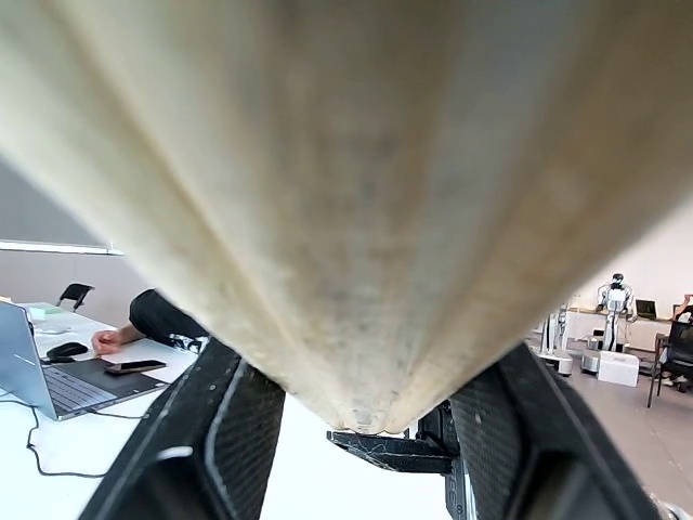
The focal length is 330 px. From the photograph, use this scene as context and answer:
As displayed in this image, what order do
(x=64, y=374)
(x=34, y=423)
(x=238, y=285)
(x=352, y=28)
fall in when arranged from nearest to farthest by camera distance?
1. (x=352, y=28)
2. (x=238, y=285)
3. (x=34, y=423)
4. (x=64, y=374)

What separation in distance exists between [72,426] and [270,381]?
796 millimetres

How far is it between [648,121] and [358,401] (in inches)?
2.69

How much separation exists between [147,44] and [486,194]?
4.2cm

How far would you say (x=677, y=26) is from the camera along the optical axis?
34 mm

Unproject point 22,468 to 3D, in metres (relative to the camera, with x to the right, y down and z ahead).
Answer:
(-0.514, 0.288, 0.491)

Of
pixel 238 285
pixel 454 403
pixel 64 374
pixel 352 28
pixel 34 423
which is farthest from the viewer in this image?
pixel 64 374

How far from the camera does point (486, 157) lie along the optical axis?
3.9cm

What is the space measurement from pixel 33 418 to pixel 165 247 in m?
0.872

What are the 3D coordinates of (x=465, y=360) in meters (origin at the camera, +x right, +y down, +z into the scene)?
(0.021, 0.016, 0.065)

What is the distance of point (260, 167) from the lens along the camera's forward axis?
0.041m

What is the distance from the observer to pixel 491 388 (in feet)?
0.206

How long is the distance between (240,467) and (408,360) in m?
0.037

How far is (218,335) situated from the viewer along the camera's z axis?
2.51 inches

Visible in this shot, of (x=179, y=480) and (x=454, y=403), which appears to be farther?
(x=454, y=403)

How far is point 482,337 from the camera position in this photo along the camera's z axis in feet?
0.198

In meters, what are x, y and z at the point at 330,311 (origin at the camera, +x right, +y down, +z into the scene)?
(-0.004, 0.005, 0.056)

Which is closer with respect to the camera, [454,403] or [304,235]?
[304,235]

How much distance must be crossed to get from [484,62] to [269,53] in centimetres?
2.3

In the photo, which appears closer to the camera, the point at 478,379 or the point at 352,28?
the point at 352,28

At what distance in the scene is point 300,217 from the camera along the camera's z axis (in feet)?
0.145

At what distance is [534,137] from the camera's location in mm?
38

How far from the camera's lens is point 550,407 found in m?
0.056
